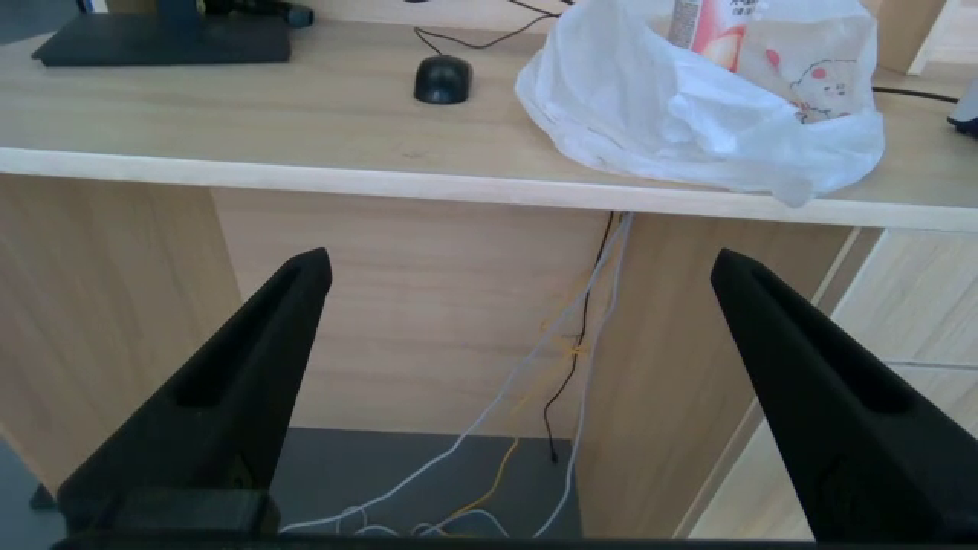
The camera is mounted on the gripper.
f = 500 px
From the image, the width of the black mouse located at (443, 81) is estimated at 4.9 cm.
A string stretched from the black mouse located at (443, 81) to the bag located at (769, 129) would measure 27.6 cm.
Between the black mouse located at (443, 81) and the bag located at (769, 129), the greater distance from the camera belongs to the black mouse.
